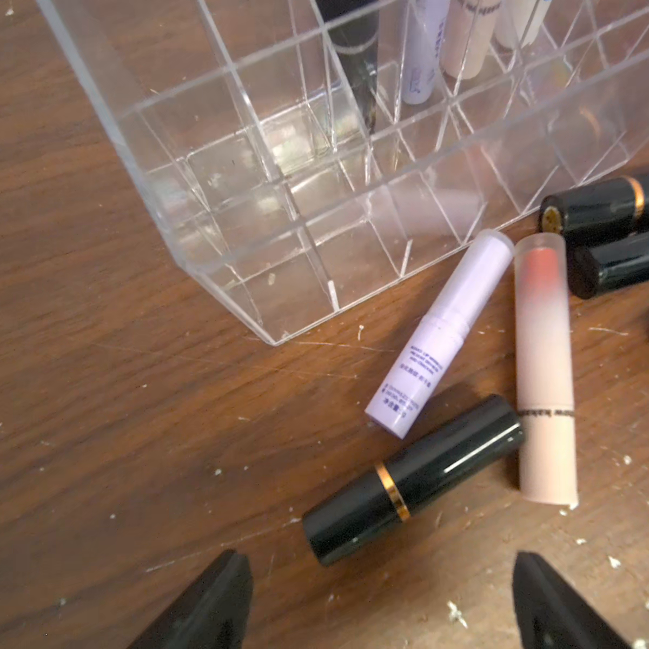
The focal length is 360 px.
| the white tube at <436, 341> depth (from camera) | 5 inches |
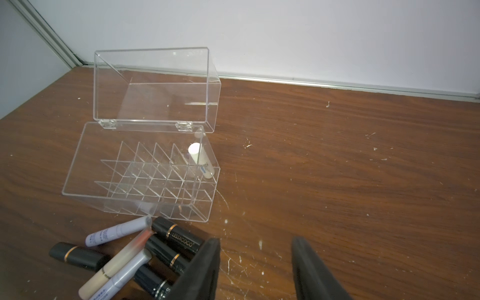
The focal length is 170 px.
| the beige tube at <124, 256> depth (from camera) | 9 inches |
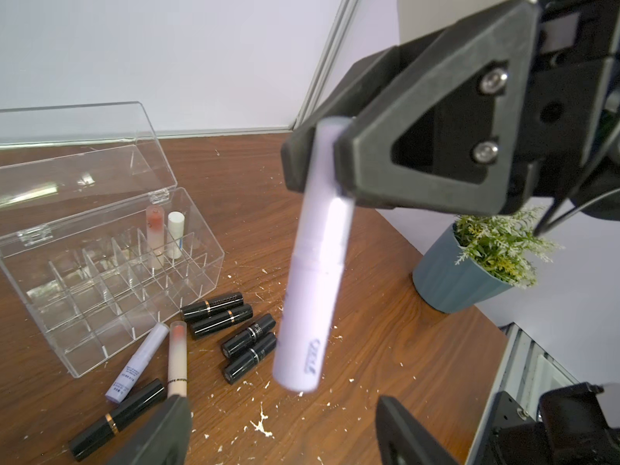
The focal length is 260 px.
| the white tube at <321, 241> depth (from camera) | 3 inches |
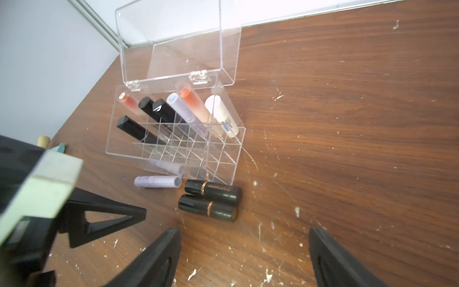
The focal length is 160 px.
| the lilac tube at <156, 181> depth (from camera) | 10 inches |
